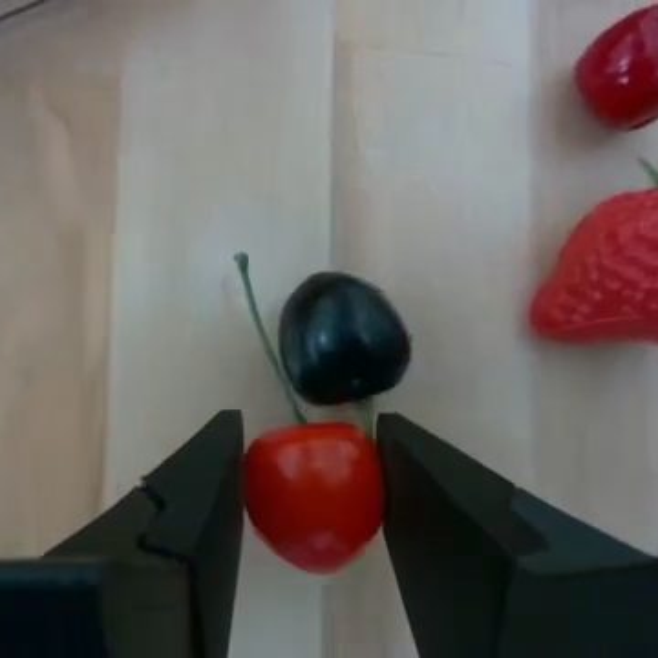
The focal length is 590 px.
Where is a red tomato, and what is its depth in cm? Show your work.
Pixel: (311, 463)
Endpoints: (313, 424), (313, 571)
Apparent size = 571 - 424 = 147 px
Physical size ≈ 2.4 cm
Depth = focal length * physical size / apparent size = 590 * 2.4 / 147 = 9.6 cm
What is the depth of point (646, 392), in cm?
13.3
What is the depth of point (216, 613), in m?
0.074
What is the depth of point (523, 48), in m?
0.132
